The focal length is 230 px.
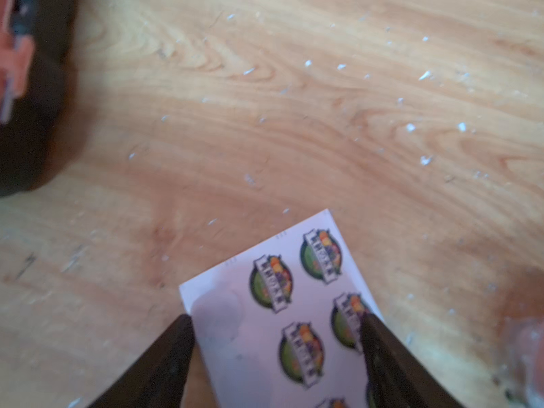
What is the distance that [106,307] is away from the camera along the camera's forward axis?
0.100 m

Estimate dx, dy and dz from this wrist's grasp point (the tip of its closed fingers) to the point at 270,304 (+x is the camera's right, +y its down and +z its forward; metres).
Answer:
(-0.002, -0.007, 0.003)

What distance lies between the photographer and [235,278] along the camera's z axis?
0.102 metres

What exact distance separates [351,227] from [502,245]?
0.069 metres

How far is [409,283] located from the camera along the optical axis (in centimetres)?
10.1

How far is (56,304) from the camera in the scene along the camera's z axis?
100mm

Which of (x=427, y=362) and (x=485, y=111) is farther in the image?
(x=485, y=111)

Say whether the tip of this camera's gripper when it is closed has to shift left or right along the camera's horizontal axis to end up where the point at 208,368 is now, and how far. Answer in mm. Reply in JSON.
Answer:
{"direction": "left", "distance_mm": 27}

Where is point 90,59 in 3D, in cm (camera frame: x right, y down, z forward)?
(-9.9, -7.4, 12.3)

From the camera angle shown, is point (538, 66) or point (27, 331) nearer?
point (27, 331)

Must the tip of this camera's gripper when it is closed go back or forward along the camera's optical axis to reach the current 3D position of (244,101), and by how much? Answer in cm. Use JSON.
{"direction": "forward", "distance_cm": 2.2}

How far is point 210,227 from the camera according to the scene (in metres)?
0.106

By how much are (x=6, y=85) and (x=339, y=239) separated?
0.146 m

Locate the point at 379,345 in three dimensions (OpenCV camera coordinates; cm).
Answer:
(3.8, 4.6, 8.1)

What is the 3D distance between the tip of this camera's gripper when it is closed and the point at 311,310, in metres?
0.017

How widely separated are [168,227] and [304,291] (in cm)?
6.7

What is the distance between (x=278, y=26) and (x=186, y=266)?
13.1 cm

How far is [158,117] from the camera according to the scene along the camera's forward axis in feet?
0.383

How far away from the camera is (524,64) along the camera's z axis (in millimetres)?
123

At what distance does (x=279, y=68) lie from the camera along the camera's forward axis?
0.402 ft

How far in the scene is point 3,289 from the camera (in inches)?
3.97

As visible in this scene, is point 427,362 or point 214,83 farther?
point 214,83

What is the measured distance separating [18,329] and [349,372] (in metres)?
0.139

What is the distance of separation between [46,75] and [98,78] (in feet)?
0.068

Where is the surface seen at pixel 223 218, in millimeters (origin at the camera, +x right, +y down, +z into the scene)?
(-23, 6, 107)
